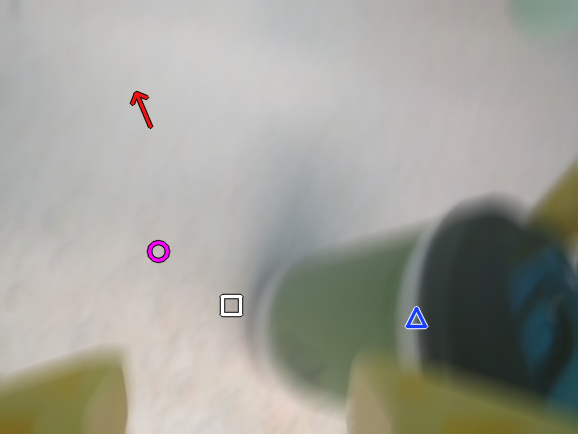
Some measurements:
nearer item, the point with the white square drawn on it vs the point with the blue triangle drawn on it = point with the blue triangle drawn on it
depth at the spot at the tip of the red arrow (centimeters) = 24.1
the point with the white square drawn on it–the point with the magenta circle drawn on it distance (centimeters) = 4.6
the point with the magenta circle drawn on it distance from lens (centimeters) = 23.9
